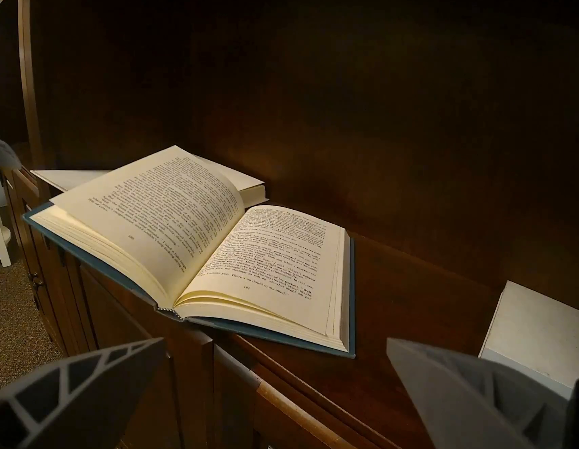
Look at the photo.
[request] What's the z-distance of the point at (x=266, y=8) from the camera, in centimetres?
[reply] 50.6 centimetres
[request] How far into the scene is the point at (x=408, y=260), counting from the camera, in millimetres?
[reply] 452 millimetres
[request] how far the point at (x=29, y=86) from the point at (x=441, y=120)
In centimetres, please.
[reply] 58.4 centimetres
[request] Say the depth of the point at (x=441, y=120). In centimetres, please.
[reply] 39.8 centimetres
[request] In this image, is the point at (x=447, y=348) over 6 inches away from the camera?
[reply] yes
